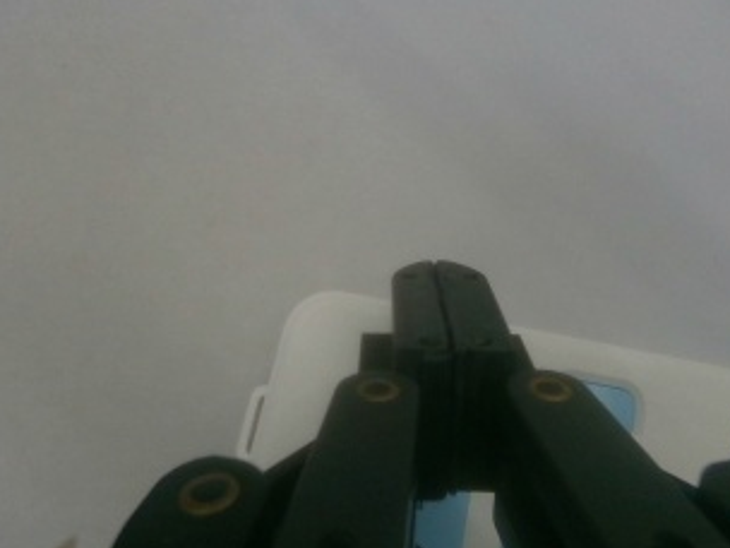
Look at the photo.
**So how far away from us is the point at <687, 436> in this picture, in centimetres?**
That's 11.4cm.

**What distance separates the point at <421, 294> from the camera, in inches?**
3.6in or so.

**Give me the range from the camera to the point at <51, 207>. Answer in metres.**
Maybe 0.168m.

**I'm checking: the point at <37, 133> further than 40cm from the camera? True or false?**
False.

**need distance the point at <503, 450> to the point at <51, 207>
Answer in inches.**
Somewhere around 6.2in.

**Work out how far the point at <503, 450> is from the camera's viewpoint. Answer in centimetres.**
Estimated at 7.1cm.

